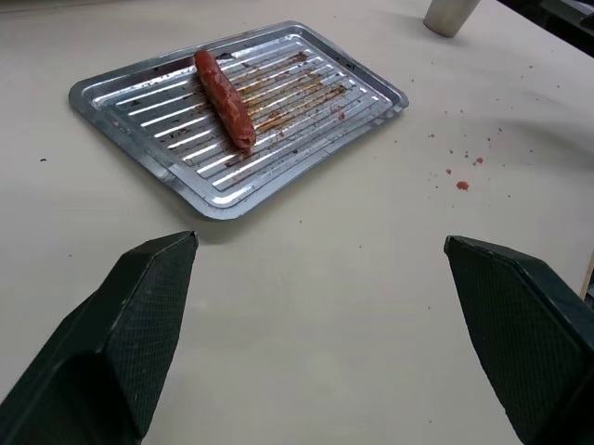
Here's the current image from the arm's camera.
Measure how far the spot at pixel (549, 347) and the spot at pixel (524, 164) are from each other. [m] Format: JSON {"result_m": 0.327}
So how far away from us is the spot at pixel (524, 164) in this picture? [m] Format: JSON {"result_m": 0.333}
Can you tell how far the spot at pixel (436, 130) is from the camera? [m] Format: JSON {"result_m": 0.331}
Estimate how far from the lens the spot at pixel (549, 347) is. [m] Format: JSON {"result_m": 0.061}
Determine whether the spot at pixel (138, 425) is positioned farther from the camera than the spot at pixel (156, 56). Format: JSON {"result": false}
